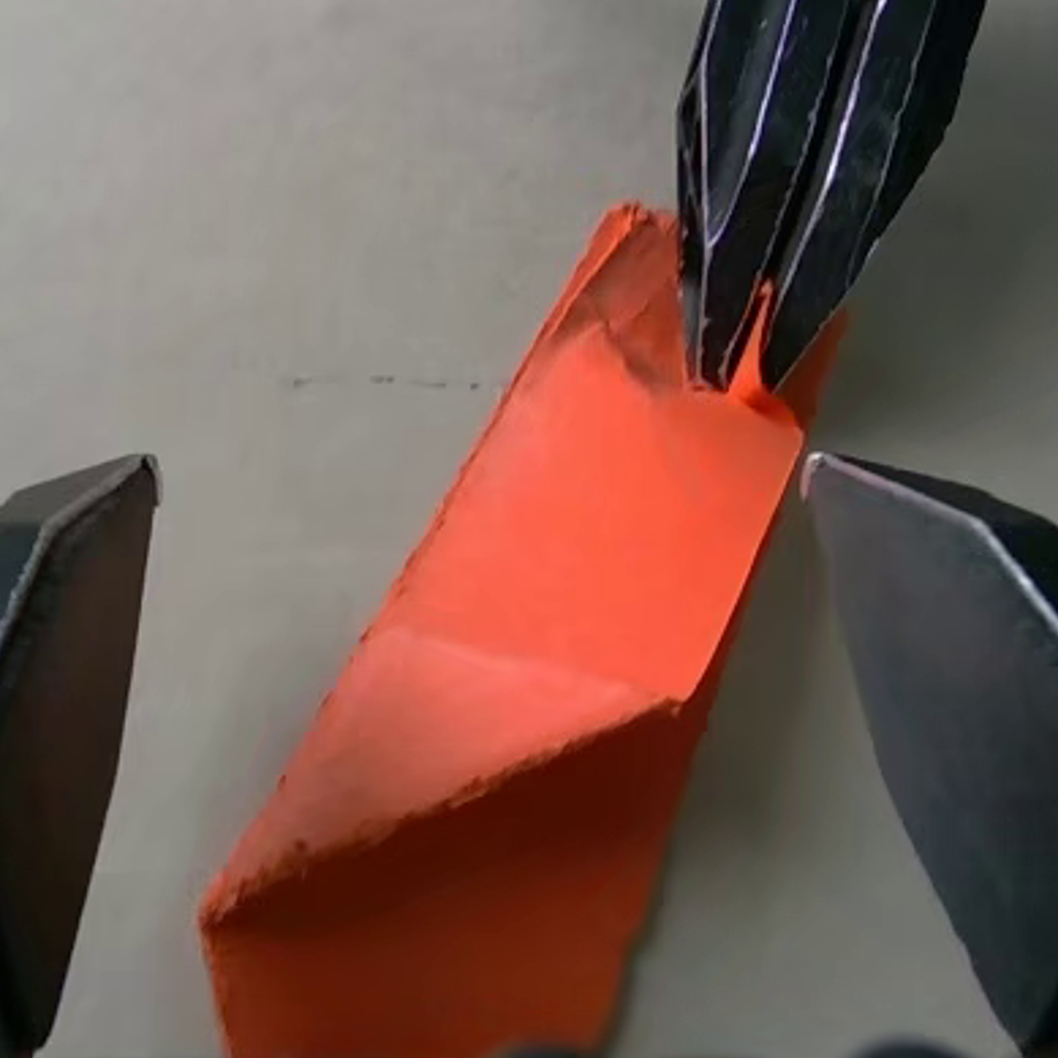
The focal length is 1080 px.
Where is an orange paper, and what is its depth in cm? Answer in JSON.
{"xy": [431, 904], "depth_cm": 10.0}
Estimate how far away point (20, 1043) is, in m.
0.065
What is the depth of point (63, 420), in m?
0.133
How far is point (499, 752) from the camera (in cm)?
10.1
